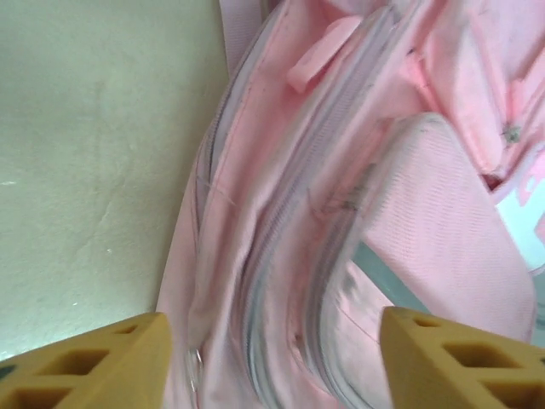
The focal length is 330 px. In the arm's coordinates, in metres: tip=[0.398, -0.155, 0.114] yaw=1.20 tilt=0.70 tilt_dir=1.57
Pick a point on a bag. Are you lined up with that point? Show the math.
Bag: at (326, 78)
Spot straight below the gripper: (153, 235)
Error right in the image ≈ 0.054 m
Error up in the image ≈ 0.074 m
Image right, in the arm's axes = (cos(yaw), sin(yaw)) = (cos(1.20), sin(1.20)) = (0.362, 0.932)
Image up, in the arm's axes = (-sin(yaw), cos(yaw)) = (-0.932, 0.362)
Move = error right × image right + error up × image up = 0.054 × (0.362, 0.932) + 0.074 × (-0.932, 0.362) = (-0.049, 0.077) m
Goal = tip + move = (0.398, -0.155) + (-0.049, 0.077) = (0.349, -0.078) m
Length of the move = √((-0.049)² + 0.077²) = 0.091 m
Lined up (within 0.02 m)? 0.091 ≥ 0.02, so no
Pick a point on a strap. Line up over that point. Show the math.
Strap: at (241, 14)
Spot straight below the gripper: (153, 235)
Error right in the image ≈ 0.045 m
Error up in the image ≈ 0.109 m
Image right, in the arm's axes = (cos(yaw), sin(yaw)) = (cos(1.20), sin(1.20)) = (0.362, 0.932)
Image up, in the arm's axes = (-sin(yaw), cos(yaw)) = (-0.932, 0.362)
Move = error right × image right + error up × image up = 0.045 × (0.362, 0.932) + 0.109 × (-0.932, 0.362) = (-0.085, 0.081) m
Goal = tip + move = (0.398, -0.155) + (-0.085, 0.081) = (0.313, -0.074) m
Length of the move = √((-0.085)² + 0.081²) = 0.117 m
Lined up before moving (within 0.02 m)? 0.117 ≥ 0.02, so no
